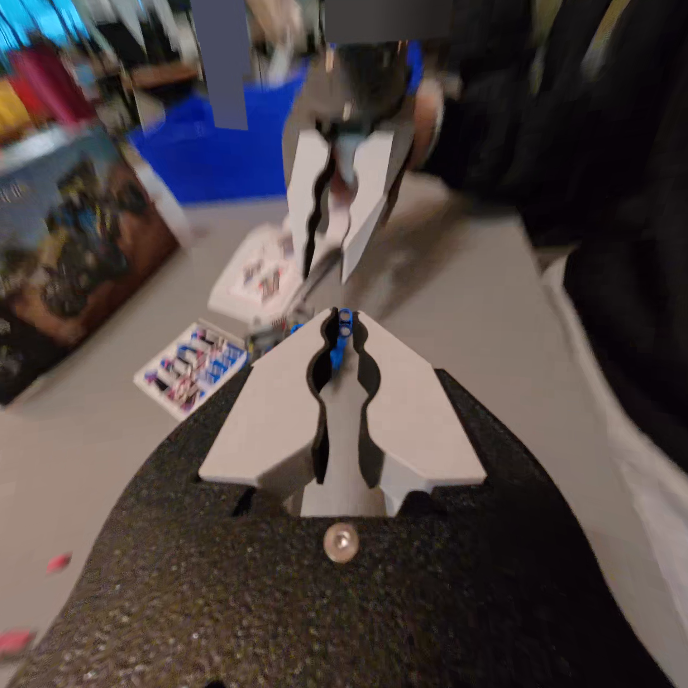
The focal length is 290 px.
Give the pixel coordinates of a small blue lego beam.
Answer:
(343, 335)

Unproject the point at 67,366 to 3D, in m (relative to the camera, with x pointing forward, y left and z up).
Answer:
(0.291, 0.278, -0.023)

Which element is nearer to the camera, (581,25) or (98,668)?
(98,668)

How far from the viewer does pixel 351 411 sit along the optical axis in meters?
0.210

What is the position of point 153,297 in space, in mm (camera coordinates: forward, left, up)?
(343, 226, 55)

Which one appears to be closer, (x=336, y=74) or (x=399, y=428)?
(x=399, y=428)

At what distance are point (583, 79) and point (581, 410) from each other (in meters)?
0.326

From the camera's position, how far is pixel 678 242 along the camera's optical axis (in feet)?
0.645

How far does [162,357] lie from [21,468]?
0.126 metres

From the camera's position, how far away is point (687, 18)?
0.708ft

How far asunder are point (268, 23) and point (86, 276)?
0.995m

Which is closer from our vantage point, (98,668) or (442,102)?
(98,668)

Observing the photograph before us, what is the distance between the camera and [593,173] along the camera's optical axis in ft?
0.965

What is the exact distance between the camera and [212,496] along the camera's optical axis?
0.198ft

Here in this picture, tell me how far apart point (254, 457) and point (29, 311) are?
337mm

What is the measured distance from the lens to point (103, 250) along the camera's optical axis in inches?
12.35

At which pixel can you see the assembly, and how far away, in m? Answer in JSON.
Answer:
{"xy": [268, 335], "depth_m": 0.220}

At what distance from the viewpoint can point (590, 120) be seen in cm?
27.3

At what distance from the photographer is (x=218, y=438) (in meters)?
0.072
